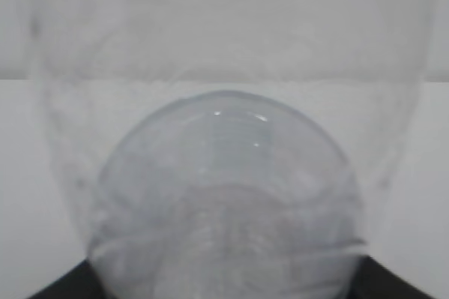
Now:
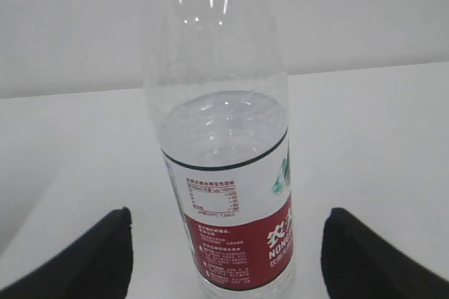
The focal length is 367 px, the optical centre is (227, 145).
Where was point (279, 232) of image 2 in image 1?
out of view
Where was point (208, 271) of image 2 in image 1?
out of view
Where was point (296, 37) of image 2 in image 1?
[324, 33]
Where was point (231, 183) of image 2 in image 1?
out of view
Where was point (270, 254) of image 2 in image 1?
out of view
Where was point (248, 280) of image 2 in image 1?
out of view
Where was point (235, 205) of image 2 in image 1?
out of view
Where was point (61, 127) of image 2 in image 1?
[16, 123]
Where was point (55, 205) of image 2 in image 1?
out of view
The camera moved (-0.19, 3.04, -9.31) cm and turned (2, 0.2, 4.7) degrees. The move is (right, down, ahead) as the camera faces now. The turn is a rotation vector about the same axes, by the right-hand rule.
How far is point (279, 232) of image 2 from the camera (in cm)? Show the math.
In image 1: out of view, so can't triangulate
Depth ~ 19.2 cm
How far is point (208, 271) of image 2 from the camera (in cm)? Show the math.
In image 1: out of view, so can't triangulate
Depth ~ 20.6 cm
